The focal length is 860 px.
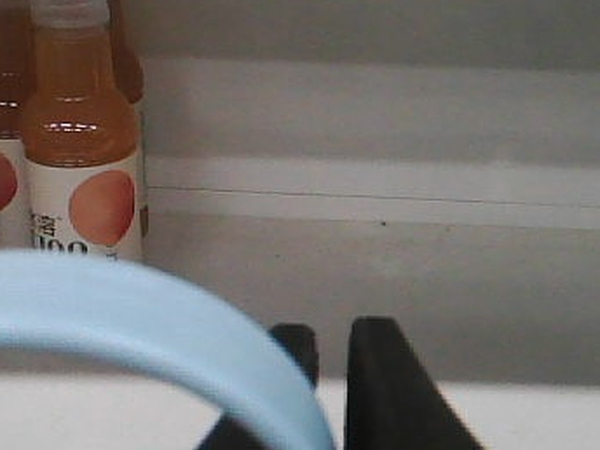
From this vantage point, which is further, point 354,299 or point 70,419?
point 354,299

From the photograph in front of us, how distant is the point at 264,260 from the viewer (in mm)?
597

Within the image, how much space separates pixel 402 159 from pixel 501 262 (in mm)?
108

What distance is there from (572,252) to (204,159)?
284 millimetres

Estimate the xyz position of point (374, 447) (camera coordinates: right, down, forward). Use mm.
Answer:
(7, 22, 88)

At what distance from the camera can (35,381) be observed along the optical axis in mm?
470

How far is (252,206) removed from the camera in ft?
2.180

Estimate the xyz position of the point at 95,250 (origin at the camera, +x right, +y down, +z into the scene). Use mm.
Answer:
(-116, 14, 495)

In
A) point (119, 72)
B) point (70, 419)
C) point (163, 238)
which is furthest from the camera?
point (163, 238)

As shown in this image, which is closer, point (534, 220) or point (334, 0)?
point (334, 0)

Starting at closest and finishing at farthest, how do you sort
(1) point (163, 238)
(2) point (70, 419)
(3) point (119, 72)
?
(2) point (70, 419) < (3) point (119, 72) < (1) point (163, 238)

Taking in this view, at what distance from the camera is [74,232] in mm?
497

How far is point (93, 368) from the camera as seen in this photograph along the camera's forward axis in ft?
1.565

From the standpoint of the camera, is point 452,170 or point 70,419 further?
point 452,170

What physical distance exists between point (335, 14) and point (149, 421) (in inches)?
12.08

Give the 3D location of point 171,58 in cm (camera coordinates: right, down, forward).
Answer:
(-9.2, -12.0, 61.7)

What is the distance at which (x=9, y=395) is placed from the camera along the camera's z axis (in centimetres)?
46.1

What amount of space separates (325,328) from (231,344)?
1.426ft

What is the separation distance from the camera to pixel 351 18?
60.0 cm

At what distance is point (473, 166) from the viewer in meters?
0.652

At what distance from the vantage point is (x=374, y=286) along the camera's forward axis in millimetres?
574

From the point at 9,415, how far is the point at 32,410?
11 millimetres

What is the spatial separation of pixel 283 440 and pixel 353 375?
20 millimetres
